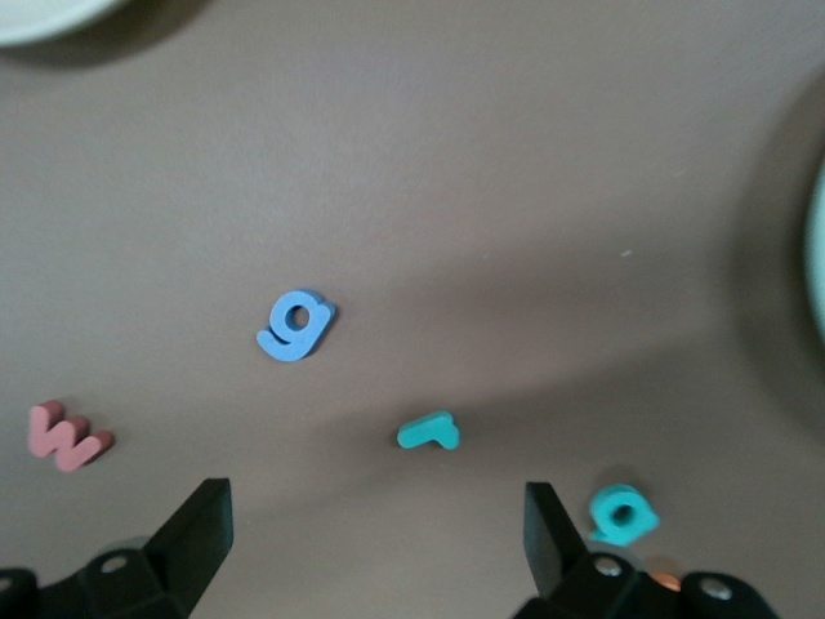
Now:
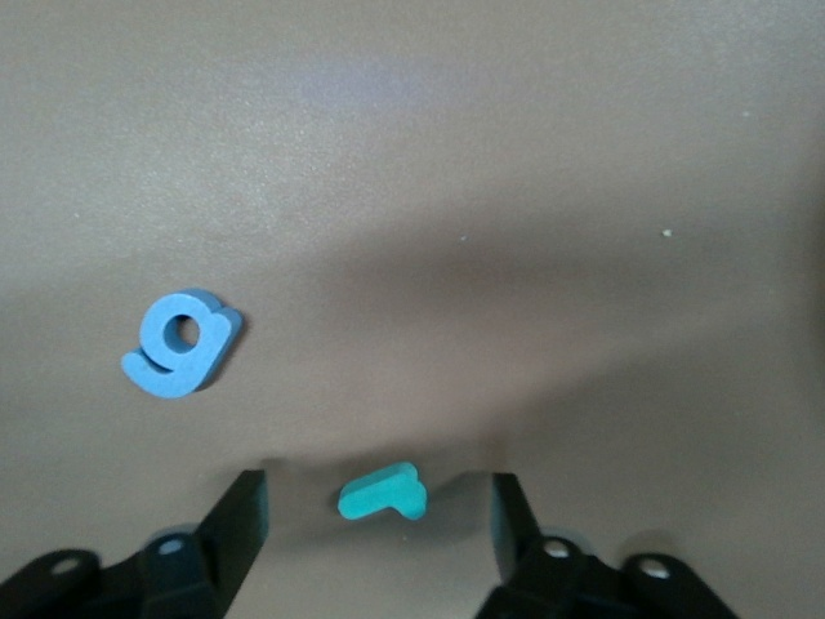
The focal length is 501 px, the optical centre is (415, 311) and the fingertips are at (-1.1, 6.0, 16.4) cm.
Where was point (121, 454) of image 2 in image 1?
[250, 402]
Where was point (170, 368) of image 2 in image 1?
[288, 341]
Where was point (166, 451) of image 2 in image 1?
[280, 400]
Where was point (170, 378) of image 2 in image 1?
[288, 348]
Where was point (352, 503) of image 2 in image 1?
[407, 436]
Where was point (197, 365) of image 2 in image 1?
[306, 340]
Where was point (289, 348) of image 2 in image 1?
[366, 330]
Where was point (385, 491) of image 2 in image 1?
[430, 428]
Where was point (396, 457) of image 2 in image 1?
[437, 406]
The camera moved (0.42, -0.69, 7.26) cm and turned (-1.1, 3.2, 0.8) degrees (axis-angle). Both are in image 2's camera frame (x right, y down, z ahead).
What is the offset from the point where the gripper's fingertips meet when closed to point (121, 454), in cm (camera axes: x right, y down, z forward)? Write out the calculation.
Match in image 1: (250, 402)
Lens distortion: small
Without the rotation = (250, 402) rotated by (1.1, -3.2, -0.8) degrees = (220, 396)
Shift in x = 220 - 121 = 99 px
Pixels from centre = 220 - 415 = -195 px
Depth = (focal length × move right - pixels from centre × move ahead) / shift = (501 × 0.42 - (-195) × 7.26) / 99 = (210.42 - (-1415.7)) / 99 = 1626.12 / 99 = 16.4 cm
Right of the camera = (x - centre x) × depth / focal length = (121 - 415) × 16.4 / 501 = -9.6 cm
Down from the camera = (y - centre y) × depth / focal length = (454 - 311) × 16.4 / 501 = 4.7 cm
Offset = (right, down, depth) - fingertips = (-9.6, 4.7, 16.4) - (-1.1, 6.0, 16.4) = (-8.5, -1.3, 0.0) cm
Between the fingers? no
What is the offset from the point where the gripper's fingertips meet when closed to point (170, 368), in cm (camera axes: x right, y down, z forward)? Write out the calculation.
Match in image 1: (288, 341)
Lens distortion: small
Without the rotation = (288, 341) rotated by (1.1, -3.2, -0.8) degrees = (258, 334)
Shift in x = 258 - 170 = 88 px
Pixels from centre = 258 - 415 = -157 px
Depth = (focal length × move right - pixels from centre × move ahead) / shift = (501 × 0.42 - (-157) × 7.26) / 88 = (210.42 - (-1139.82)) / 88 = 1350.24 / 88 = 15.3 cm
Right of the camera = (x - centre x) × depth / focal length = (170 - 415) × 15.3 / 501 = -7.5 cm
Down from the camera = (y - centre y) × depth / focal length = (368 - 311) × 15.3 / 501 = 1.7 cm
Offset = (right, down, depth) - fingertips = (-7.5, 1.7, 15.3) - (-1.1, 6.0, 16.4) = (-6.4, -4.3, -1.1) cm
Between the fingers? no
